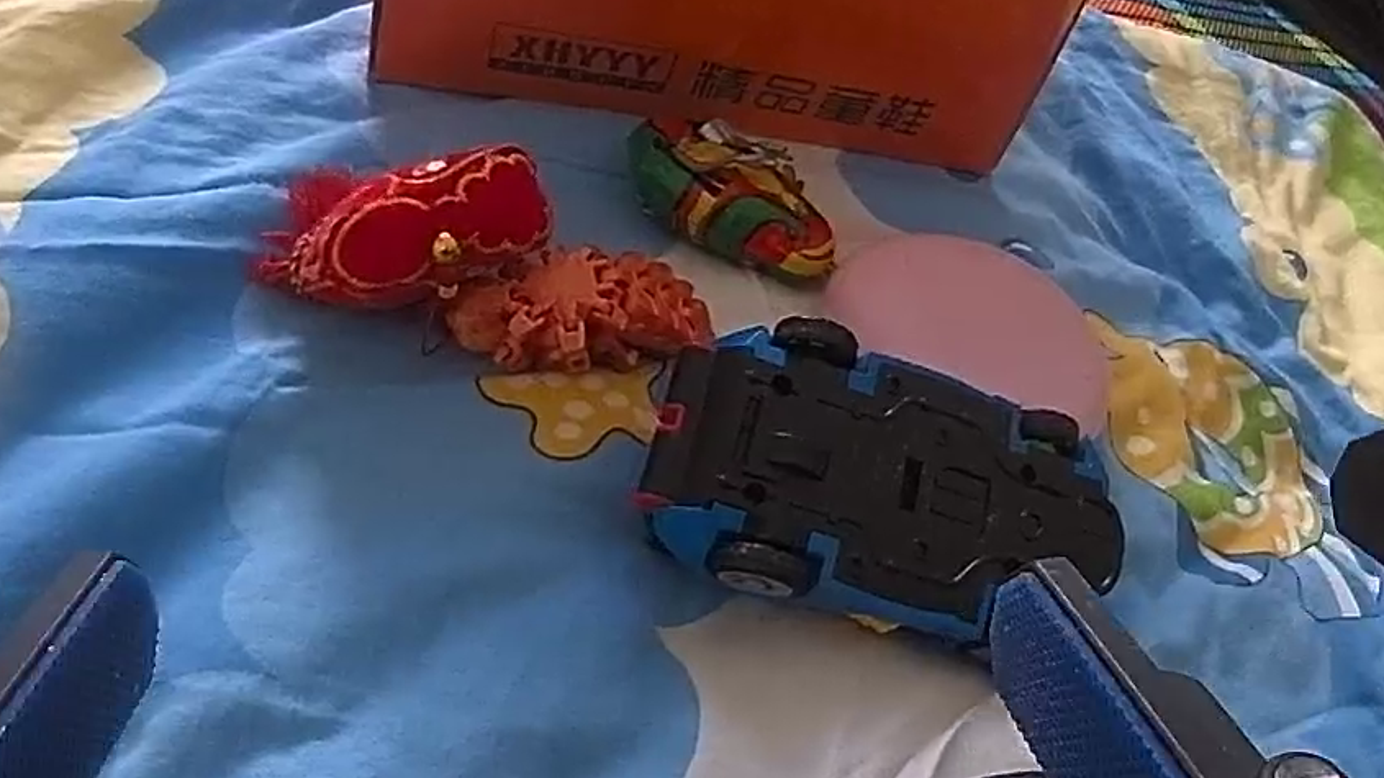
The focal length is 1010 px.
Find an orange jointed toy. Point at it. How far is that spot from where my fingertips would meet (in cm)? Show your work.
Where the fingertips would meet: pixel (562, 531), depth ~ 13.1 cm
Orange jointed toy: pixel (575, 310), depth ~ 24.2 cm
Forward = object depth - fingertip depth = 24.2 - 13.1 = 11.1 cm
Right of the fingertips ~ 0.3 cm
Down from the fingertips ~ -2.5 cm
Distance = sqrt(forward**2 + right**2 + down**2) = sqrt(11.1**2 + 0.3**2 + (-2.5)**2) = 11.4 cm
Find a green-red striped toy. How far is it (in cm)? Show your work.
Pixel: (724, 176)
Opposite edges: (630, 157), (835, 237)
Apparent size = sqrt((835 - 630)**2 + (237 - 157)**2) = 220 px
Physical size ~ 6.5 cm
Distance = focal length * physical size / apparent size = 1010 * 6.5 / 220 = 29.8 cm
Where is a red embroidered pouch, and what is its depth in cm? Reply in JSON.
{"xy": [420, 218], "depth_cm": 22.5}
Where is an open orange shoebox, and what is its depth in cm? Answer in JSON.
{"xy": [695, 12], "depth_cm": 29.7}
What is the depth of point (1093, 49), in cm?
44.8
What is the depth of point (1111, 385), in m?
0.29
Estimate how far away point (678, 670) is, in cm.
19.6
